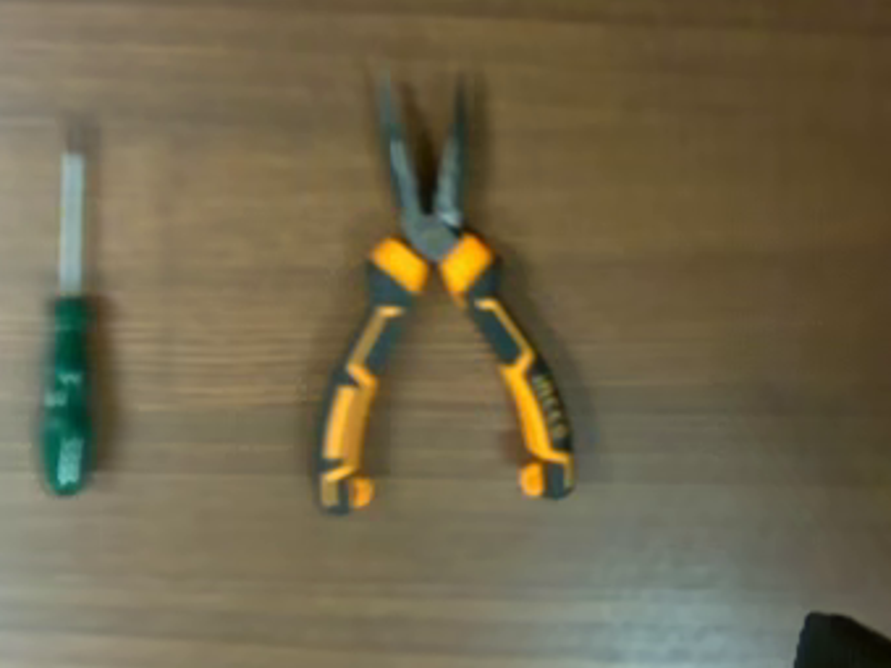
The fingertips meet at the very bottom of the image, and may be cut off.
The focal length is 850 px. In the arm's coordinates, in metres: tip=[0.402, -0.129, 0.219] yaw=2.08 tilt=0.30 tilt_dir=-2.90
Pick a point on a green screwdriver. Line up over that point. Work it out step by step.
Green screwdriver: pixel (66, 383)
Going straight down, the gripper lands at: (339, 355)
Offset right in the image ≈ -0.097 m
Offset up in the image ≈ -0.011 m
Image right, in the arm's axes = (cos(yaw), sin(yaw)) = (cos(2.08), sin(2.08)) = (-0.487, 0.873)
Image up, in the arm's axes = (-sin(yaw), cos(yaw)) = (-0.873, -0.487)
Move = offset right * image right + offset up * image up = -0.097 * (-0.487, 0.873) + (-0.011) * (-0.873, -0.487) = (0.057, -0.079) m
New position = tip + move = (0.402, -0.129) + (0.057, -0.079) = (0.459, -0.208) m
Length of the move = sqrt(0.057^2 + (-0.079)^2) = 0.097 m
Lined up to begin with (within 0.02 m)? 0.097 >= 0.02, so no
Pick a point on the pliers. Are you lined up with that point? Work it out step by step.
Pliers: pixel (467, 271)
Going straight down, the gripper lands at: (339, 355)
Offset right in the image ≈ 0.045 m
Offset up in the image ≈ 0.030 m
Image right, in the arm's axes = (cos(yaw), sin(yaw)) = (cos(2.08), sin(2.08)) = (-0.487, 0.873)
Image up, in the arm's axes = (-sin(yaw), cos(yaw)) = (-0.873, -0.487)
Move = offset right * image right + offset up * image up = 0.045 * (-0.487, 0.873) + 0.030 * (-0.873, -0.487) = (-0.048, 0.025) m
New position = tip + move = (0.402, -0.129) + (-0.048, 0.025) = (0.354, -0.104) m
Length of the move = sqrt((-0.048)^2 + 0.025^2) = 0.054 m
Lined up (within 0.02 m)? 0.054 >= 0.02, so no
